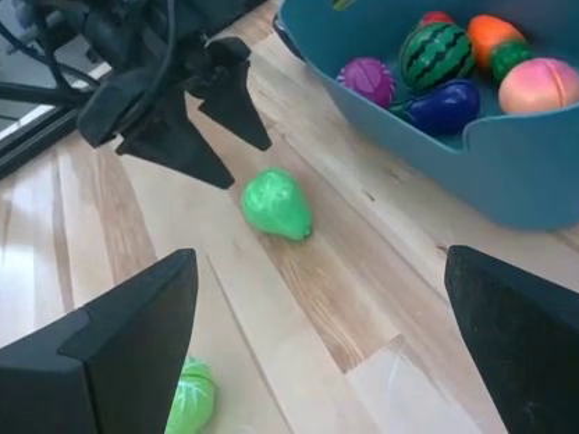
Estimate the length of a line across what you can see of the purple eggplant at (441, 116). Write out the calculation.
Actual span ≈ 3.8 cm
Edge pixels: (430, 90), (448, 134)
Span in pixels = √((448 − 430)² + (134 − 90)²) = 48 px
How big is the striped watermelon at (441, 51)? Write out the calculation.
Actual span ≈ 5.6 cm
Edge pixels: (401, 66), (469, 42)
Span in pixels = √((469 − 401)² + (66 − 42)²) = 72 px
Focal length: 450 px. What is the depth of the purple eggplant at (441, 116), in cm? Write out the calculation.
Depth = focal length × actual span ÷ span in pixels = 450 × 3.8 ÷ 48 = 35.6 cm
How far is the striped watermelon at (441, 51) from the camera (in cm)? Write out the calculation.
Depth = focal length × actual span ÷ span in pixels = 450 × 5.6 ÷ 72 = 35.0 cm
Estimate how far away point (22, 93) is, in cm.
62.0
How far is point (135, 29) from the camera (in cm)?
31.4
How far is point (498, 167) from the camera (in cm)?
23.6
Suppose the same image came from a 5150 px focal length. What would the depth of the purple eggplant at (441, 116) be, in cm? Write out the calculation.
Depth = focal length × actual span ÷ span in pixels = 5150 × 3.8 ÷ 48 = 407.7 cm
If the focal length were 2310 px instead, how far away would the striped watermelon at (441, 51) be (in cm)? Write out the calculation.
Depth = focal length × actual span ÷ span in pixels = 2310 × 5.6 ÷ 72 = 179.7 cm
